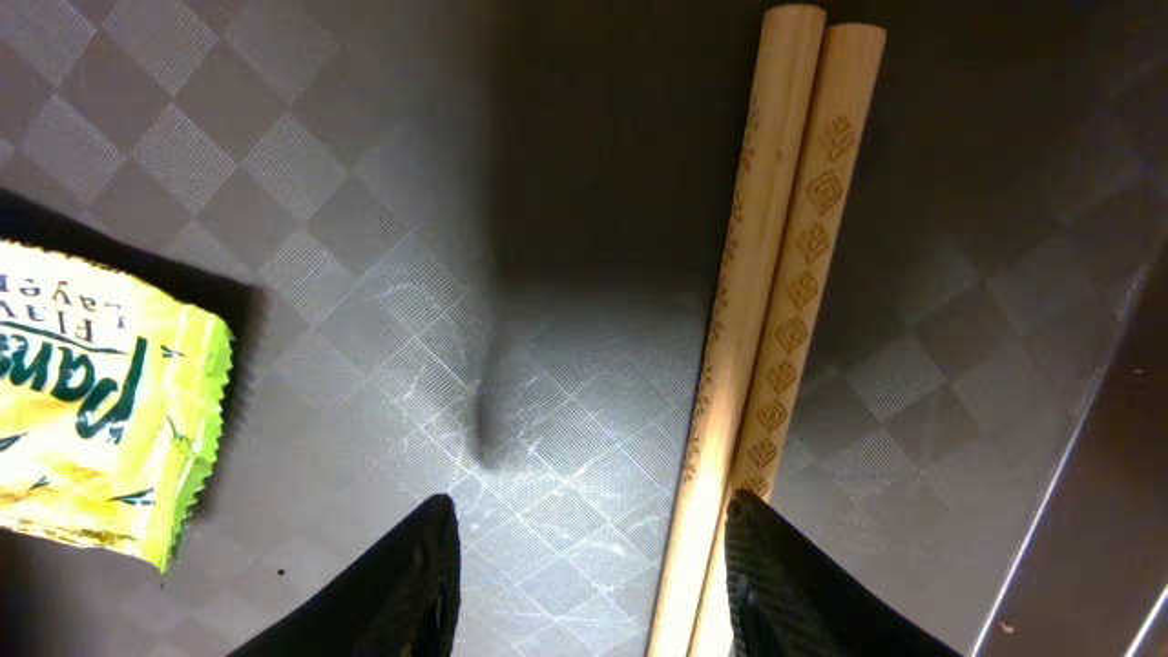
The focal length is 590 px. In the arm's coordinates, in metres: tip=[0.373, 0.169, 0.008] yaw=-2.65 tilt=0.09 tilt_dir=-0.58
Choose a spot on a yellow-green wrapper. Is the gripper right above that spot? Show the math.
Yellow-green wrapper: at (115, 354)
Spot straight below the gripper: (582, 480)
Offset right in the picture ≈ -0.082 m
Offset up in the picture ≈ 0.025 m
Picture right, in the arm's axes = (cos(yaw), sin(yaw)) = (cos(-2.65), sin(-2.65)) = (-0.882, -0.472)
Picture up, in the arm's axes = (-sin(yaw), cos(yaw)) = (0.472, -0.882)
Move = offset right * picture right + offset up * picture up = -0.082 * (-0.882, -0.472) + 0.025 * (0.472, -0.882) = (0.084, 0.017) m
Target = tip + move = (0.373, 0.169) + (0.084, 0.017) = (0.457, 0.186) m
Length of the move = sqrt(0.084^2 + 0.017^2) = 0.086 m
Lined up (within 0.02 m)? 0.086 >= 0.02, so no
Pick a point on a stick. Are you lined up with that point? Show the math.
Stick: at (776, 143)
Spot straight below the gripper: (582, 480)
Offset right in the picture ≈ 0.027 m
Offset up in the picture ≈ 0.061 m
Picture right, in the arm's axes = (cos(yaw), sin(yaw)) = (cos(-2.65), sin(-2.65)) = (-0.882, -0.472)
Picture up, in the arm's axes = (-sin(yaw), cos(yaw)) = (0.472, -0.882)
Move = offset right * picture right + offset up * picture up = 0.027 * (-0.882, -0.472) + 0.061 * (0.472, -0.882) = (0.005, -0.067) m
Target = tip + move = (0.373, 0.169) + (0.005, -0.067) = (0.378, 0.102) m
Length of the move = sqrt(0.005^2 + (-0.067)^2) = 0.067 m
Lined up (within 0.02 m)? 0.067 >= 0.02, so no
